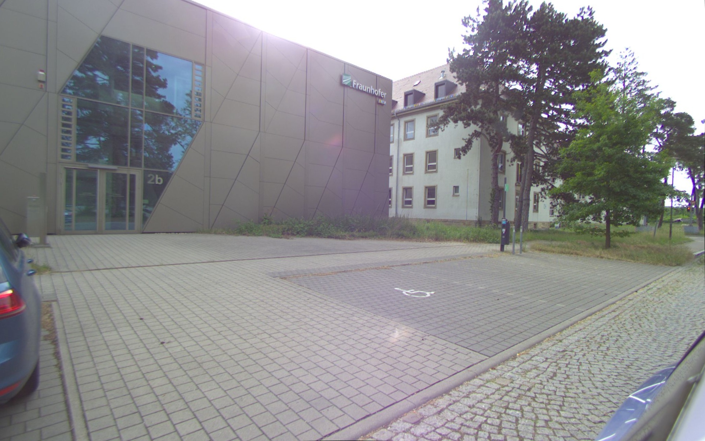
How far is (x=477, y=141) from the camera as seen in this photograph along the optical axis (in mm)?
32733

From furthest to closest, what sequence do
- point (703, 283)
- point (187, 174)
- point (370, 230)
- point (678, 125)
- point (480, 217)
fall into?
point (678, 125) > point (480, 217) > point (370, 230) > point (187, 174) > point (703, 283)

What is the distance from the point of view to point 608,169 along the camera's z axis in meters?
16.0

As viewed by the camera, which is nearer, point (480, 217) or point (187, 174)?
point (187, 174)

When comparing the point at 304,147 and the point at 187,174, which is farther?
the point at 304,147

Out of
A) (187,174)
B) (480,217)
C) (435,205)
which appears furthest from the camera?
(435,205)

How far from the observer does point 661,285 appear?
892cm

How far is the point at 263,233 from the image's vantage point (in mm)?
16644

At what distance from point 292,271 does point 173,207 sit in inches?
379

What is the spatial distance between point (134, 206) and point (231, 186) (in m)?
4.21

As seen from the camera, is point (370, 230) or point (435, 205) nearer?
point (370, 230)

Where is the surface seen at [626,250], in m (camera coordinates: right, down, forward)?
(11.23, 1.32, 14.66)

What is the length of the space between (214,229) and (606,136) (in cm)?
1738

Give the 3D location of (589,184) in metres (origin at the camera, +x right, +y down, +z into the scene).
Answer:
(12.11, -1.53, 18.25)

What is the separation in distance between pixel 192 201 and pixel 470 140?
2375cm

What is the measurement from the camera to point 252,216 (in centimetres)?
1815

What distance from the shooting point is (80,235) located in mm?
13254

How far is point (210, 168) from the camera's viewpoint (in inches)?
660

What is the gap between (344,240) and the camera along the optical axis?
1619 centimetres

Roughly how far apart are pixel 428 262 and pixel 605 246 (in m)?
11.5

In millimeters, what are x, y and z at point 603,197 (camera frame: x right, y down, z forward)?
(11838, -843, 16841)

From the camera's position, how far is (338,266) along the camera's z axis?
9.52 meters

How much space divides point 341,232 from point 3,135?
12.7 m
